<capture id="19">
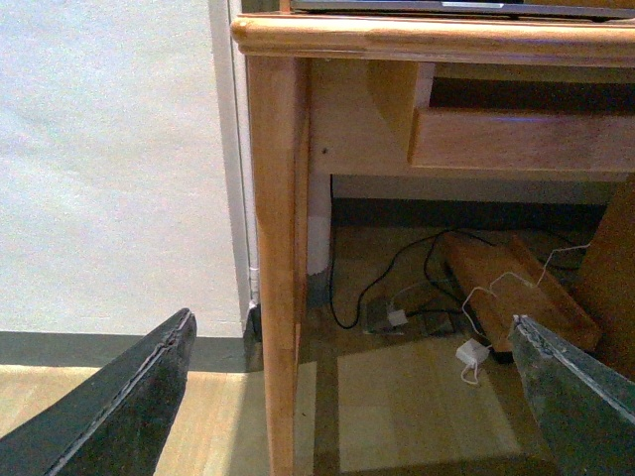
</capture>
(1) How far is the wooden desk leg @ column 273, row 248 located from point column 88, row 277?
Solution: Around 22.4 inches.
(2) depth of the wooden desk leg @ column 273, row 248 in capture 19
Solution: Estimated at 15.6 inches.
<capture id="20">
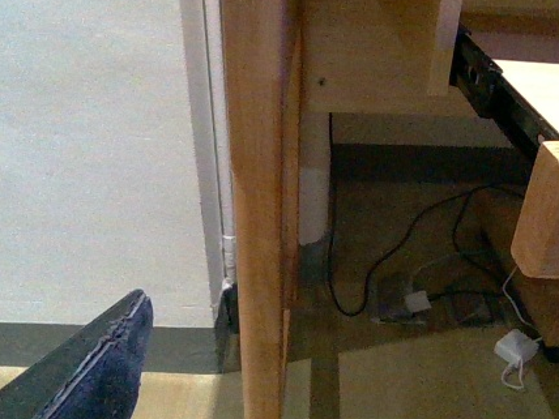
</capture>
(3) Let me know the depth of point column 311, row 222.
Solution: Roughly 41.7 inches.
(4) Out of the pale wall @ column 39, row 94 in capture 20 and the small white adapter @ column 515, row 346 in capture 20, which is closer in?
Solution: Looks like the pale wall.
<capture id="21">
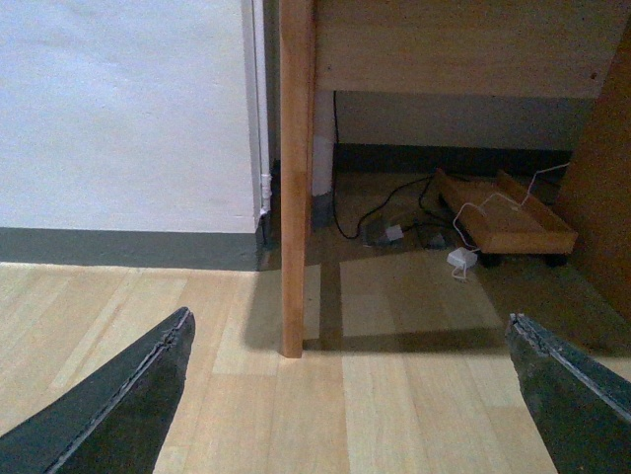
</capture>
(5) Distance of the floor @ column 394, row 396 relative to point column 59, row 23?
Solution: It's about 35.2 inches.
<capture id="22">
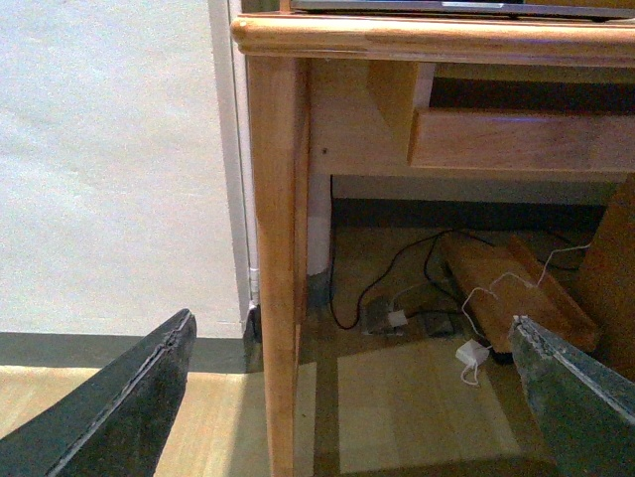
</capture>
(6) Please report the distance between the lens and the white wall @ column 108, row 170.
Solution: 26.3 inches, roughly.
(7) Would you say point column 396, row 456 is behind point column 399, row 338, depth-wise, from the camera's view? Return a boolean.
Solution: false
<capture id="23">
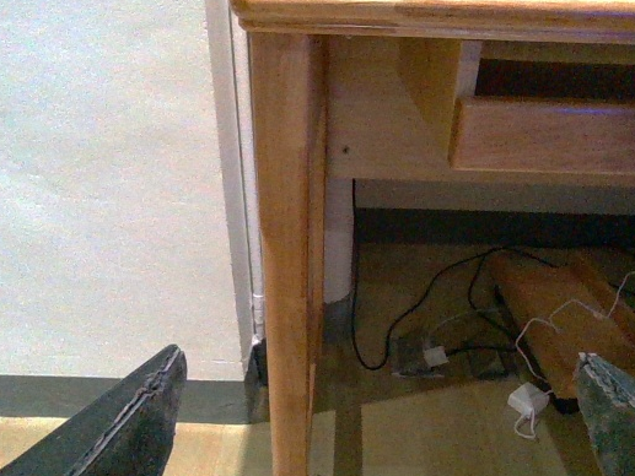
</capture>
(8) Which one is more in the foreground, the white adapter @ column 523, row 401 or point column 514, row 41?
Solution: Point column 514, row 41, by the look of it.
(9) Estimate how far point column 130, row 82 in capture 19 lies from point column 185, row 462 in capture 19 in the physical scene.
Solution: Estimated: 26.6 inches.
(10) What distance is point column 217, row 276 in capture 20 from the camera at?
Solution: It's about 34.1 inches away.
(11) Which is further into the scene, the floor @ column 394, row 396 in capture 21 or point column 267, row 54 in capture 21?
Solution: Point column 267, row 54 in capture 21, it's more distant.
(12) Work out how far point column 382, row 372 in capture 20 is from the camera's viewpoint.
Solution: The camera is 36.5 inches from point column 382, row 372 in capture 20.
